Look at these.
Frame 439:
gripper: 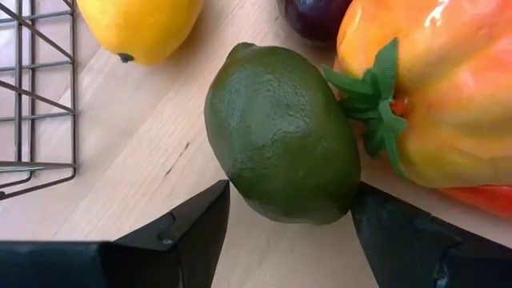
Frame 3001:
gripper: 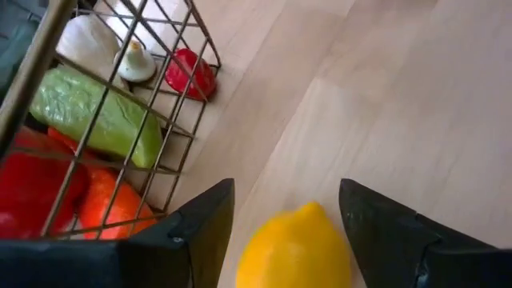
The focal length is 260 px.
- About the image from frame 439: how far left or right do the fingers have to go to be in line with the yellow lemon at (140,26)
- Left by 5.5 cm
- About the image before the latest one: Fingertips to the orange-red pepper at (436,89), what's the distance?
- Roughly 6.6 cm
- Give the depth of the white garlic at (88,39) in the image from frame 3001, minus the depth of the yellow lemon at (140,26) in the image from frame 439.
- 9.1 cm
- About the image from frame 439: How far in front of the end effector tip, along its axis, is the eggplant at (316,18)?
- Roughly 1.8 cm
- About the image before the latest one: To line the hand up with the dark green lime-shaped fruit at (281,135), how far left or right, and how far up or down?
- Left by 0.3 cm / up by 3.1 cm
